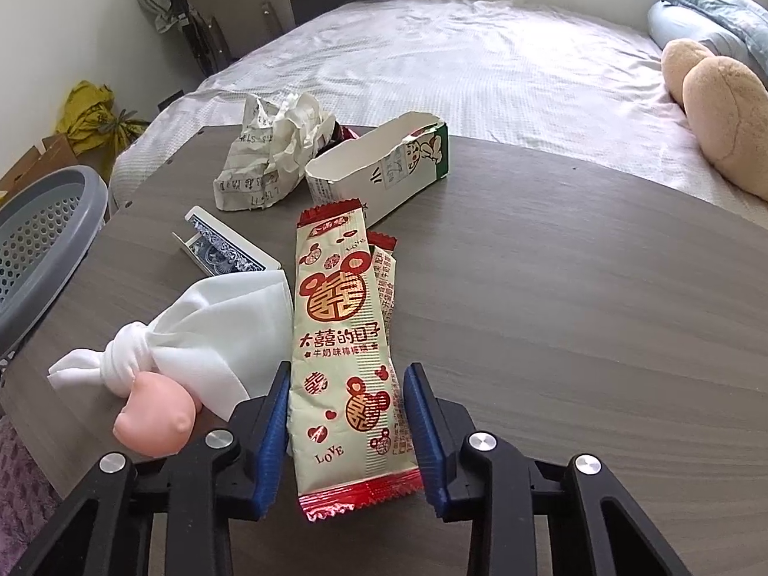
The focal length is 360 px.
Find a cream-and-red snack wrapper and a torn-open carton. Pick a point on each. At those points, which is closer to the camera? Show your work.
Cream-and-red snack wrapper: pixel (351, 446), depth ≈ 9.5 cm
Torn-open carton: pixel (384, 167), depth ≈ 17.4 cm
Compare the depths: 9.5 < 17.4
Closer: cream-and-red snack wrapper
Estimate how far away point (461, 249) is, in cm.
17.3
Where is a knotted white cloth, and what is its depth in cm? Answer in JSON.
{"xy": [221, 340], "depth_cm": 13.7}
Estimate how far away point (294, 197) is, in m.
0.218
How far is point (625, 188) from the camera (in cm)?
18.2
